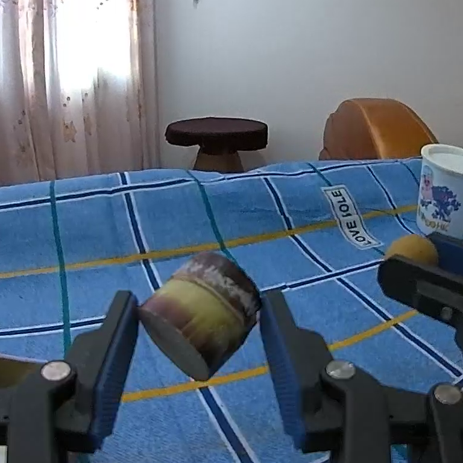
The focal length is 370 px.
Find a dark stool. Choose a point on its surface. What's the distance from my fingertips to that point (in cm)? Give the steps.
Where the fingertips would meet: at (197, 303), depth ≈ 13.1 cm
Dark stool: at (220, 139), depth ≈ 202.2 cm
Forward = object depth − fingertip depth = 202.2 − 13.1 = 189.1 cm
Right of the fingertips ≈ 12.4 cm
Down from the fingertips ≈ -41.2 cm
Distance = √(forward² + right² + down²) = √(189.1² + 12.4² + (-41.2)²) = 193.9 cm
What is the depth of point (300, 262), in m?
0.338
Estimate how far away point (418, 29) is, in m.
1.967
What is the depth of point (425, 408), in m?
0.063
